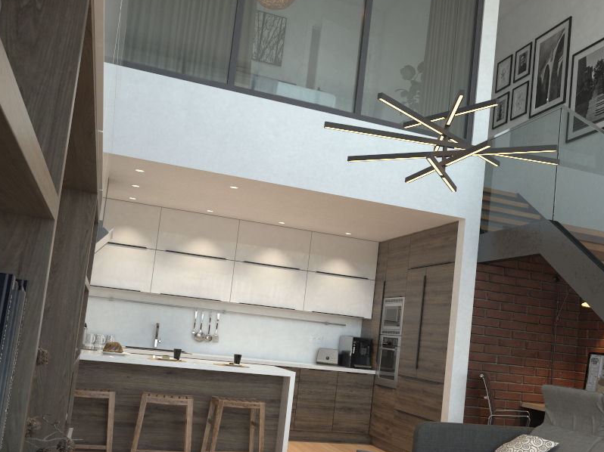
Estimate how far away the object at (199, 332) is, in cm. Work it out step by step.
Endpoints: (210, 311), (210, 341)
Real size ≈ 34.2 cm
Size in pixels = 341 − 311 = 30 px
Focal length ≈ 670 px
Distance = focal length × real size / size in pixels = 670 × 34.2 / 30 = 763.8 cm
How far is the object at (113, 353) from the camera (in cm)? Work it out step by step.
Endpoints: (100, 352), (128, 354)
Real size ≈ 22.9 cm
Size in pixels = √((128 − 100)² + (354 − 352)²) = 28 px
Distance = focal length × real size / size in pixels = 670 × 22.9 / 28 = 548.0 cm
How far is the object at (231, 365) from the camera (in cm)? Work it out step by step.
Endpoints: (214, 363), (249, 366)
Real size ≈ 29.6 cm
Size in pixels = √((249 − 214)² + (366 − 363)²) = 35 px
Distance = focal length × real size / size in pixels = 670 × 29.6 / 35 = 566.6 cm
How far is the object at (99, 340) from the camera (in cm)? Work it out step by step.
Endpoints: (85, 339), (115, 337)
Real size ≈ 31.7 cm
Size in pixels = √((115 − 85)² + (339 − 337)²) = 30 px
Distance = focal length × real size / size in pixels = 670 × 31.7 / 30 = 708.0 cm
